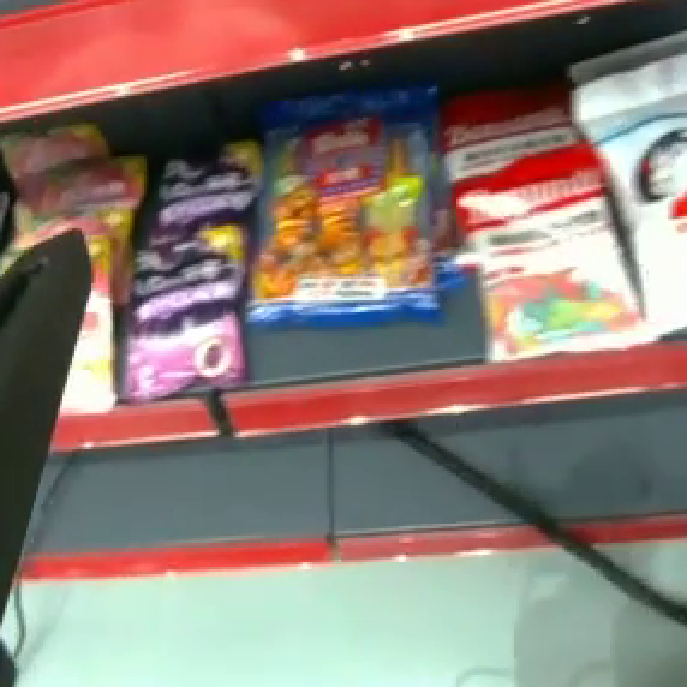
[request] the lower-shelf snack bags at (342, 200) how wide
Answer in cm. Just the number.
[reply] 16.1
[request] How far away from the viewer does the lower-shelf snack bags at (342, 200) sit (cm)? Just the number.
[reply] 69.8
